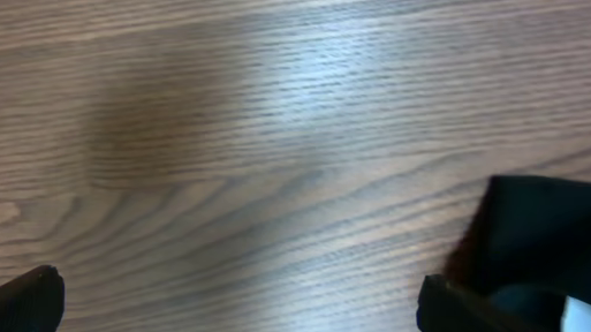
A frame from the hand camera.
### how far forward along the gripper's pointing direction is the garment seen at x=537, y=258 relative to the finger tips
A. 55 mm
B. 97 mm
B

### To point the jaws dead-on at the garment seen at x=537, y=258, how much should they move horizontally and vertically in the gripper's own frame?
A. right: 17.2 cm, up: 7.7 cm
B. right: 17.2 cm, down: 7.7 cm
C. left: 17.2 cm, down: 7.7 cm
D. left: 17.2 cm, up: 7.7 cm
B

